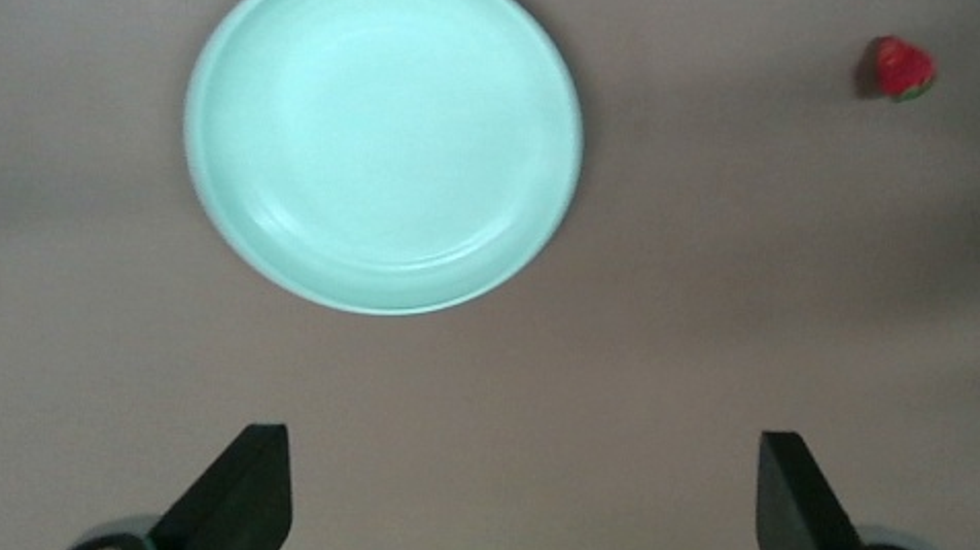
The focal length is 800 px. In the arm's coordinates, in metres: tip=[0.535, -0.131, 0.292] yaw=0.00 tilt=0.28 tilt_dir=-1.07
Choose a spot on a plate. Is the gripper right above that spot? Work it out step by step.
Plate: at (383, 118)
Where the gripper would land: (482, 115)
Offset right in the image ≈ -0.053 m
Offset up in the image ≈ 0.001 m
Image right, in the arm's axes = (cos(yaw), sin(yaw)) = (cos(0.00), sin(0.00)) = (1.000, 0.000)
Image up, in the arm's axes = (-sin(yaw), cos(yaw)) = (0.000, 1.000)
Move = offset right × image right + offset up × image up = -0.053 × (1.000, 0.000) + 0.001 × (0.000, 1.000) = (-0.053, 0.001) m
New position = tip + move = (0.535, -0.131) + (-0.053, 0.001) = (0.482, -0.130) m
Distance to move = √((-0.053)² + 0.001²) = 0.053 m
Lined up (within 0.02 m)? 0.053 ≥ 0.02, so no
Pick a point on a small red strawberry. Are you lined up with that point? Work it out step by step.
Small red strawberry: at (904, 71)
Where the gripper would land: (482, 115)
Offset right in the image ≈ 0.236 m
Offset up in the image ≈ 0.017 m
Image right, in the arm's axes = (cos(yaw), sin(yaw)) = (cos(0.00), sin(0.00)) = (1.000, 0.000)
Image up, in the arm's axes = (-sin(yaw), cos(yaw)) = (0.000, 1.000)
Move = offset right × image right + offset up × image up = 0.236 × (1.000, 0.000) + 0.017 × (0.000, 1.000) = (0.236, 0.017) m
New position = tip + move = (0.535, -0.131) + (0.236, 0.017) = (0.771, -0.114) m
Distance to move = √(0.236² + 0.017²) = 0.237 m
Lined up (within 0.02 m)? 0.237 ≥ 0.02, so no
